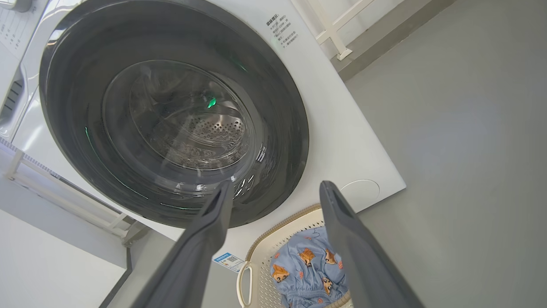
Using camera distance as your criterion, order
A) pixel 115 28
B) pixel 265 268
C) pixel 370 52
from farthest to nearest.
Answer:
pixel 370 52 → pixel 265 268 → pixel 115 28

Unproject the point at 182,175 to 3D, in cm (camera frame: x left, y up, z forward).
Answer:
(20.8, -5.1, 50.2)

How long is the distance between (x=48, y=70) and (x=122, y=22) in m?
0.144

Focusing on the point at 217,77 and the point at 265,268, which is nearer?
the point at 217,77

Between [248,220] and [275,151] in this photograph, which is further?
[248,220]

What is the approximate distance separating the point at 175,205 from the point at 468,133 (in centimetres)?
71.1

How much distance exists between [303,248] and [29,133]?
0.599 metres

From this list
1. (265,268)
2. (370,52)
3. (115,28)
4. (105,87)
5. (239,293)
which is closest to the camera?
(115,28)

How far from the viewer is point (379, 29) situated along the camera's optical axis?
110.0 centimetres

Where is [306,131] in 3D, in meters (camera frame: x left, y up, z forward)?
(-0.054, 0.036, 0.363)

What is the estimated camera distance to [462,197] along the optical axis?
45.5 cm

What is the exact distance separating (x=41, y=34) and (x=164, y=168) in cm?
30.2

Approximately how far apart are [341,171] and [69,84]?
20.15 inches

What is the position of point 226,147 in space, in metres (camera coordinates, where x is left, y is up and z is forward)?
(0.103, 0.013, 0.486)

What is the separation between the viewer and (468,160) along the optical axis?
49.3 centimetres

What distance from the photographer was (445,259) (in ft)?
1.335

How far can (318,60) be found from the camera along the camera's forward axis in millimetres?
346

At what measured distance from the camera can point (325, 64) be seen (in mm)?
350

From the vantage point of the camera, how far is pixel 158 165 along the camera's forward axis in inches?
18.97

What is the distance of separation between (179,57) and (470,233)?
595 mm

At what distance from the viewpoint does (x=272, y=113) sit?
357 mm

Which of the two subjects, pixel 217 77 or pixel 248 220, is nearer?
pixel 217 77

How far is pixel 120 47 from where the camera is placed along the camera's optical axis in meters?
0.311
